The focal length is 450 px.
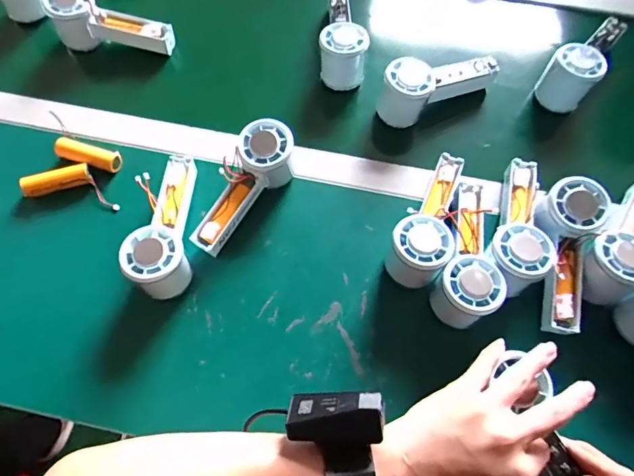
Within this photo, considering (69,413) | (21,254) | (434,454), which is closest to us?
(434,454)

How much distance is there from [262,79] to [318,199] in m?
0.197

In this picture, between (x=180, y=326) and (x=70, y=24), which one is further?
(x=70, y=24)

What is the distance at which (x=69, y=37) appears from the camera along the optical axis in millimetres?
580

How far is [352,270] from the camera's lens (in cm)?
47.5

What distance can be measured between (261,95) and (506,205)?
1.118 ft

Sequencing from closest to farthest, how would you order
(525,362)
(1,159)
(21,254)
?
(525,362) < (21,254) < (1,159)

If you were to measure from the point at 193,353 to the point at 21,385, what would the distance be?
0.162 metres

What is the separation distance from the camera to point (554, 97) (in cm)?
55.5

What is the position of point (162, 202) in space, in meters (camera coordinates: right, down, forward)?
(-0.160, -0.037, 0.463)

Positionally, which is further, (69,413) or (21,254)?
(21,254)

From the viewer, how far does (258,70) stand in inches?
23.14

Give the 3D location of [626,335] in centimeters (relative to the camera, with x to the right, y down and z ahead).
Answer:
(30.5, 9.5, 43.9)

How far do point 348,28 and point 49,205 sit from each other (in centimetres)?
39.9

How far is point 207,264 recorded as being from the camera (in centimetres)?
47.1

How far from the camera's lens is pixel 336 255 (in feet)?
1.581

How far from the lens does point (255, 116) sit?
0.614 meters

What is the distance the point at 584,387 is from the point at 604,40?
1.438 feet

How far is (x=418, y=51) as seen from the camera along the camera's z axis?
2.001 feet

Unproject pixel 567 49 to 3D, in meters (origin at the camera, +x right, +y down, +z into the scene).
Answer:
(0.291, -0.220, 0.519)

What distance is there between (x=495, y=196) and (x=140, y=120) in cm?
43.0

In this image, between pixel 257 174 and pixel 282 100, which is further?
pixel 282 100

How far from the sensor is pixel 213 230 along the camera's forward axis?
1.513 ft
